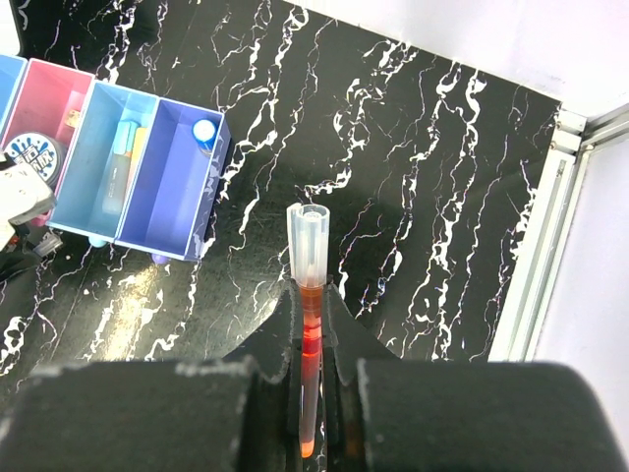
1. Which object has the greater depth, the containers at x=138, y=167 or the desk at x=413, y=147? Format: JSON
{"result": "desk"}
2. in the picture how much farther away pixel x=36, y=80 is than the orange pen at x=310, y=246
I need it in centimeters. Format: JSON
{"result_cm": 29.8}
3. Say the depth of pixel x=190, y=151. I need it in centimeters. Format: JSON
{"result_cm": 48.6}
